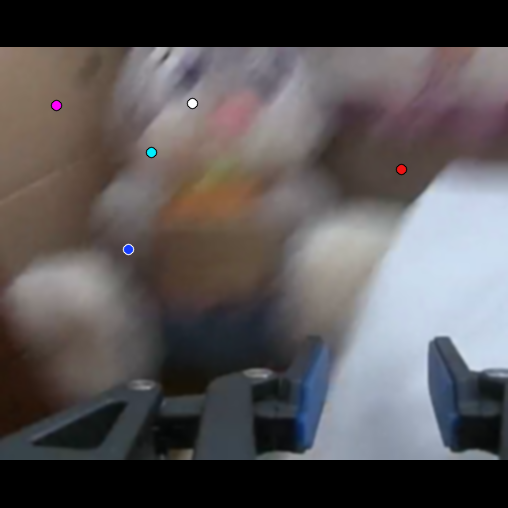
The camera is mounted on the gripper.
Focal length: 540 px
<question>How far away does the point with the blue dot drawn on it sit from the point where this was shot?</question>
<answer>Approximately 40.3 cm.</answer>
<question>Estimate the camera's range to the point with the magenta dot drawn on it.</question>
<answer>The point with the magenta dot drawn on it sits about 44.0 cm away.</answer>
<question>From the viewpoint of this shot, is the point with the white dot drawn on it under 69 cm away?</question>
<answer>yes</answer>
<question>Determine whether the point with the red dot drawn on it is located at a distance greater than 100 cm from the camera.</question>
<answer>no</answer>
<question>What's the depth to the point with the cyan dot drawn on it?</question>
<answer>Its depth is about 40.2 cm.</answer>
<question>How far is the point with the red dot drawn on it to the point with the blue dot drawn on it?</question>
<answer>approx 27.0 cm</answer>
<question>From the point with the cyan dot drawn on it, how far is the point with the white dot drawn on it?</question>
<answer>My estimate is 4.9 cm.</answer>
